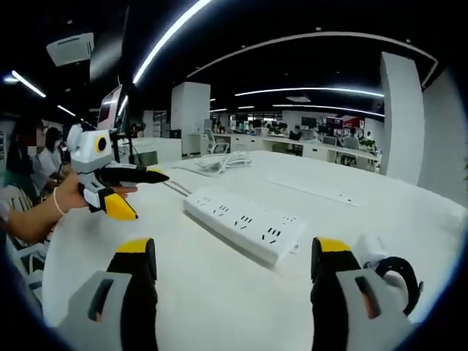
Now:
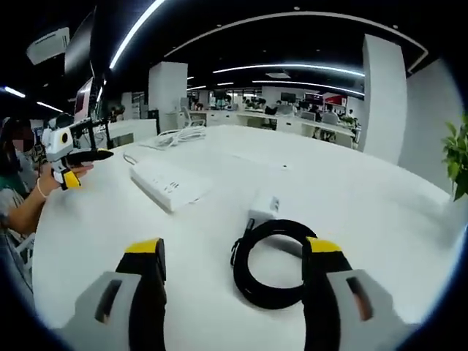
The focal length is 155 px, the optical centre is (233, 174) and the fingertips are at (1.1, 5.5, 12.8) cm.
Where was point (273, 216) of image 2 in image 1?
[384, 256]
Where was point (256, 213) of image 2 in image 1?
[372, 257]
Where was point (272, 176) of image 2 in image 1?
[345, 212]
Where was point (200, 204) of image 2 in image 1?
[304, 252]
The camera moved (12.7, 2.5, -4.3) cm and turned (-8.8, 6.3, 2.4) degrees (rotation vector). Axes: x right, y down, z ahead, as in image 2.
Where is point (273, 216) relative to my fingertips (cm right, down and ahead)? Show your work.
Same point in image 1: (384, 256)
Lens distortion: too large to triangulate
Depth ≈ 17.0 cm
Right of the camera ≈ 4.6 cm
Down from the camera ≈ 4.8 cm
From the fingertips = (right, down, depth) − fingertips = (4.6, 4.8, 17.0) − (1.1, 5.5, 12.8) = (3.5, -0.7, 4.2) cm
Would the fingertips close on that exact spot? no
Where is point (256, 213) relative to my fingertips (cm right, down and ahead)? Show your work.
Same point in image 1: (372, 257)
Lens distortion: too large to triangulate
Depth ≈ 17.6 cm
Right of the camera ≈ 2.7 cm
Down from the camera ≈ 4.6 cm
From the fingertips = (right, down, depth) − fingertips = (2.7, 4.6, 17.6) − (1.1, 5.5, 12.8) = (1.6, -0.9, 4.8) cm
Would the fingertips close on that exact spot? no
